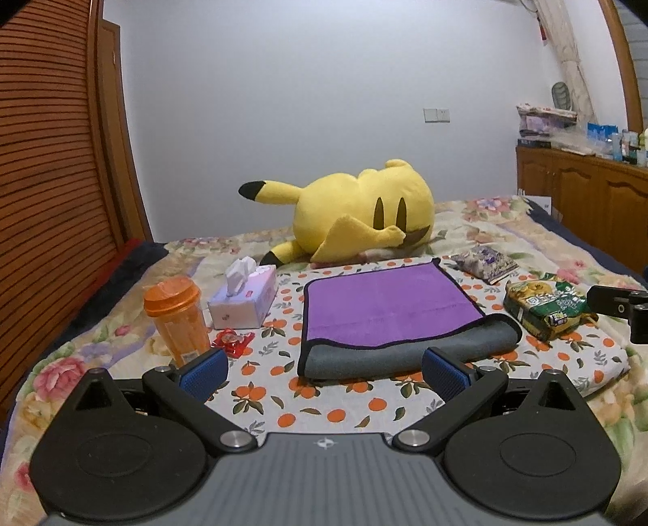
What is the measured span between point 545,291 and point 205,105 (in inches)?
75.62

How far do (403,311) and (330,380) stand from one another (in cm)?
18.6

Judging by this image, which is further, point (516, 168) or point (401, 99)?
point (516, 168)

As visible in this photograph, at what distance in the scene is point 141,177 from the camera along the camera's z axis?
1.684 m

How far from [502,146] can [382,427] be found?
2.043m

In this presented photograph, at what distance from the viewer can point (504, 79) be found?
4.678 ft

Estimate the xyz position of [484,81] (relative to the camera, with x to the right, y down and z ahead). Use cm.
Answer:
(103.0, -130.4, 145.2)

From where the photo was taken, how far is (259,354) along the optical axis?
436mm

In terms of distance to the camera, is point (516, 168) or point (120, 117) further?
point (516, 168)

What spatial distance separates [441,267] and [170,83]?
192.8 centimetres

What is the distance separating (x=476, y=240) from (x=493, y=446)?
85.0cm

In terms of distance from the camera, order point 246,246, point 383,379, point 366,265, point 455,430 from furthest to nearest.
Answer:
point 246,246 → point 366,265 → point 383,379 → point 455,430

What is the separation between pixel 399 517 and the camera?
0.037 metres

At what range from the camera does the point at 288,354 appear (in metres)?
0.430

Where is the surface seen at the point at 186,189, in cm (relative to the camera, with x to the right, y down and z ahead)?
(-91.1, -58.9, 174.1)

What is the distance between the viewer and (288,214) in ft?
6.019

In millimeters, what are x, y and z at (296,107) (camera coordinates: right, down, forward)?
(-177, -1020, 1562)

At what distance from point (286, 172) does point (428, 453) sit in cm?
182.6

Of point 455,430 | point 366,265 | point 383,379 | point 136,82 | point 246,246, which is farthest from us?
point 136,82

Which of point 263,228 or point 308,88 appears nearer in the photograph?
point 308,88

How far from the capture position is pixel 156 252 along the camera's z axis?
0.885 metres

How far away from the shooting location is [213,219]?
183.3cm

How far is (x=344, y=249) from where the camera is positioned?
719 millimetres
